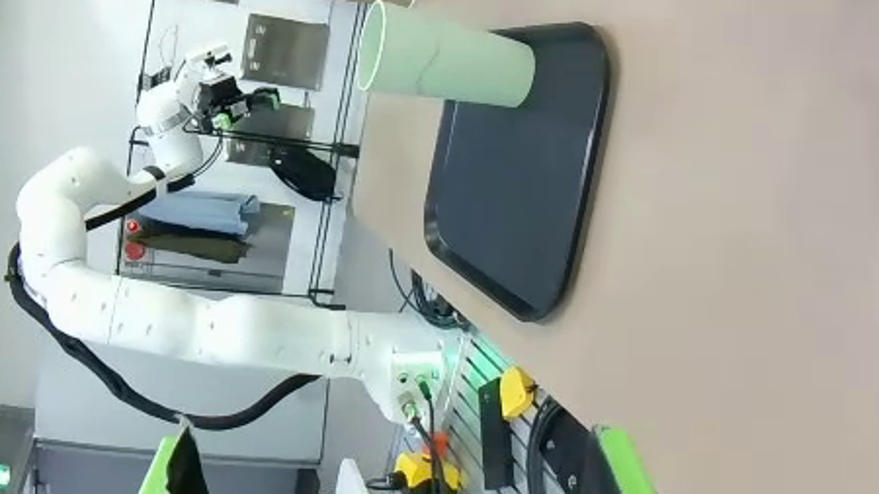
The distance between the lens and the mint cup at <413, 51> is 60.9 cm.
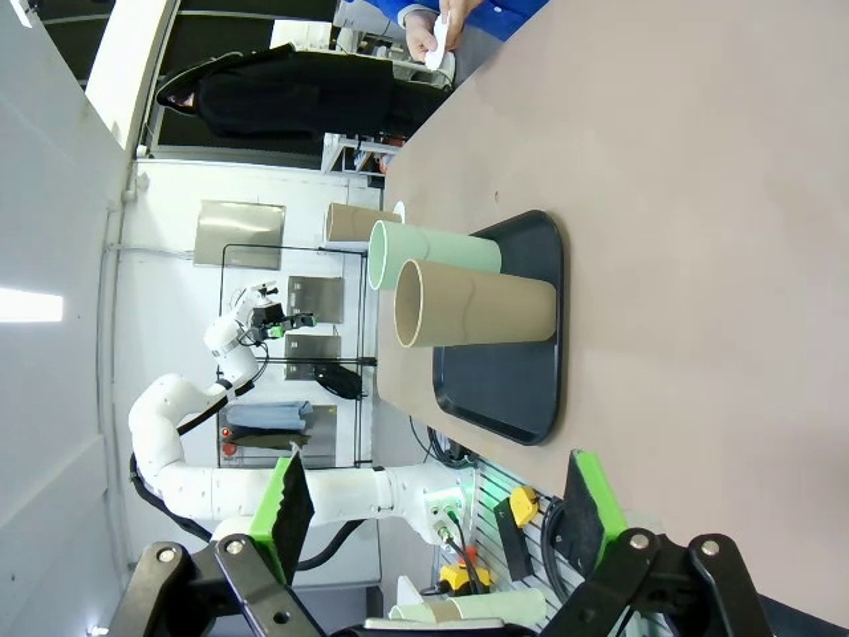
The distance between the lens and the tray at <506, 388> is 59.3 cm.
